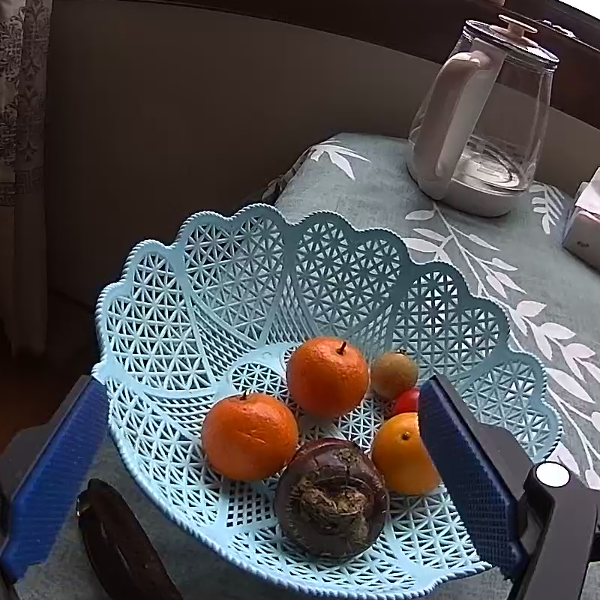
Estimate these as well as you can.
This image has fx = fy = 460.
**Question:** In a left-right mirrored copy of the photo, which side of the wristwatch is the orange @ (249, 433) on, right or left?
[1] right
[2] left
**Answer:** [2] left

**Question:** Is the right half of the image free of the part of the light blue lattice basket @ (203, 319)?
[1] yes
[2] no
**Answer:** [1] yes

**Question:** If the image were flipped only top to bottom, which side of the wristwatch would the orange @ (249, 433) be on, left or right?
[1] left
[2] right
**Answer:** [2] right

